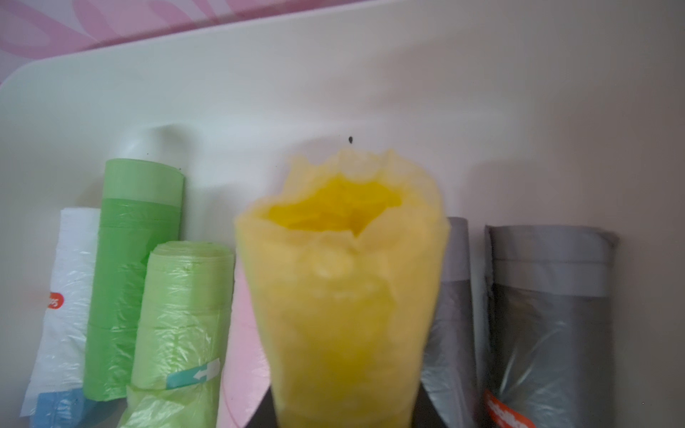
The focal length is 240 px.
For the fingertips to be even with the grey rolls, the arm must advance 0.4 inches.
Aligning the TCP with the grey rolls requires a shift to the right.
